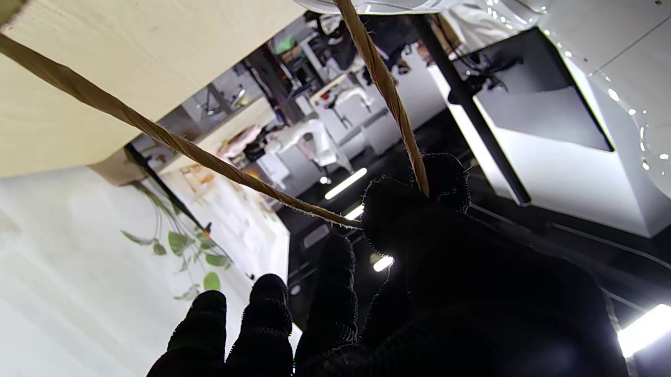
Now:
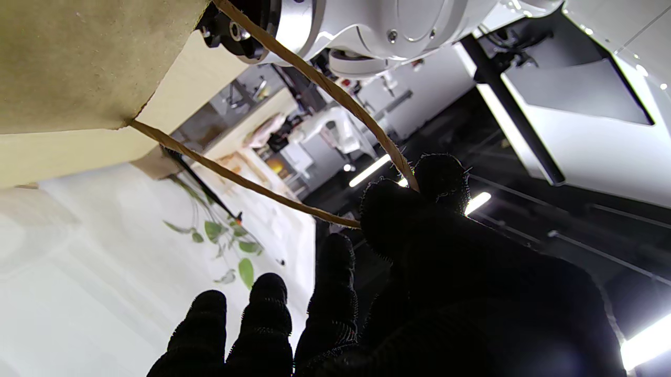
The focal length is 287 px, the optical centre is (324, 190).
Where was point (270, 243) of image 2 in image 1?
[240, 256]
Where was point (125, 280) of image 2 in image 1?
[69, 297]
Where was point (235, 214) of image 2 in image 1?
[203, 225]
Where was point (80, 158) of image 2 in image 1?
[28, 159]
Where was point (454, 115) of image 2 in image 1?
[427, 134]
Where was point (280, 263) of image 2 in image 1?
[249, 277]
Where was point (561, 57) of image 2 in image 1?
[529, 83]
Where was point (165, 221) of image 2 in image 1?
[123, 231]
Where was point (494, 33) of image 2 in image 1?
[468, 56]
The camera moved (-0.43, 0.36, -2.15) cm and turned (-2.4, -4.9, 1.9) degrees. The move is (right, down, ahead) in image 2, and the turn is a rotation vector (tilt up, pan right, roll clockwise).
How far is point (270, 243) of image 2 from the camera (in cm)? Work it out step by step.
Same point in image 1: (240, 256)
Lens distortion: small
Corrected for the turn = (240, 256) rotated by (2.4, 4.9, -1.9) degrees = (269, 244)
Disparity in x = 269 − 270 = -1 px, too small to triangulate
Depth by eye ≈ 124.8 cm
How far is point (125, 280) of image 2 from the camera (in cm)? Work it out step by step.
Same point in image 1: (69, 297)
Lens distortion: small
Corrected for the turn = (69, 297) rotated by (2.4, 4.9, -1.9) degrees = (116, 284)
Disparity in x = 116 − 125 = -9 px, too small to triangulate
Depth by eye ≈ 55.1 cm
